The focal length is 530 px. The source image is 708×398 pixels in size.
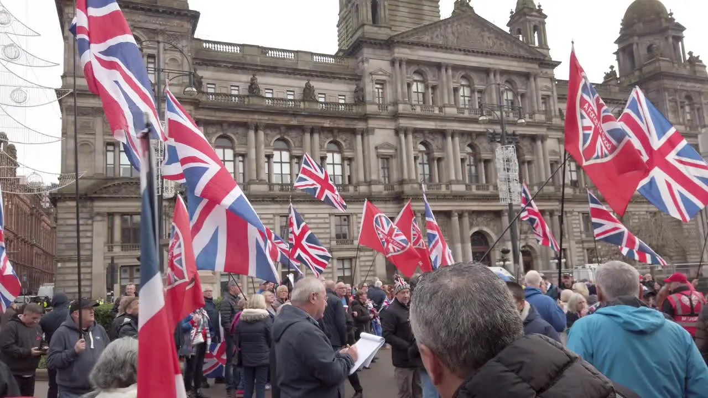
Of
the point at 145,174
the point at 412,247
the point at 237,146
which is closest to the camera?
the point at 145,174

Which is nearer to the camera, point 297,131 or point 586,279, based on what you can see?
point 586,279

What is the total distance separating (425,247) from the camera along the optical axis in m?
16.3

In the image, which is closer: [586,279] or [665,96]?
[586,279]

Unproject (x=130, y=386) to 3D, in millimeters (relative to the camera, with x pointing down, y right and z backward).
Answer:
(1271, -1511, -3580)

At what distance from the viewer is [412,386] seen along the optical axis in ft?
25.0

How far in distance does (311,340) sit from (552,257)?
1580 inches

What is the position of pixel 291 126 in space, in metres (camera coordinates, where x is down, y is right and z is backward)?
(-5.17, -4.50, -37.91)

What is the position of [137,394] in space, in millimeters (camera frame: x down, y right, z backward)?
(1209, -1339, -3270)

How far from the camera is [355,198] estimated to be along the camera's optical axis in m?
38.1

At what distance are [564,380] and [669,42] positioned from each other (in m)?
64.2

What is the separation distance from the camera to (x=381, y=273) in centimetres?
3684

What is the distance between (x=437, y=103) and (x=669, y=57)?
29.6m

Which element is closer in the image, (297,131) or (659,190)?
(659,190)

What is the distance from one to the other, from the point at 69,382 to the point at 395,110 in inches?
1394

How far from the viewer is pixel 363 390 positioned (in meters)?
11.2

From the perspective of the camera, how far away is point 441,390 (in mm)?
1969

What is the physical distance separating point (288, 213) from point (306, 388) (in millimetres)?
31738

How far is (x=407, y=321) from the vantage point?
25.0 ft

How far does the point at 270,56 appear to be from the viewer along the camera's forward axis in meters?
39.2

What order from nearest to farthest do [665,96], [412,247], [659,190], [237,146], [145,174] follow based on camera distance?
[145,174] → [659,190] → [412,247] → [237,146] → [665,96]

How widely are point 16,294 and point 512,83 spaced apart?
137 ft

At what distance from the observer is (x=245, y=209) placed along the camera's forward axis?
647 centimetres
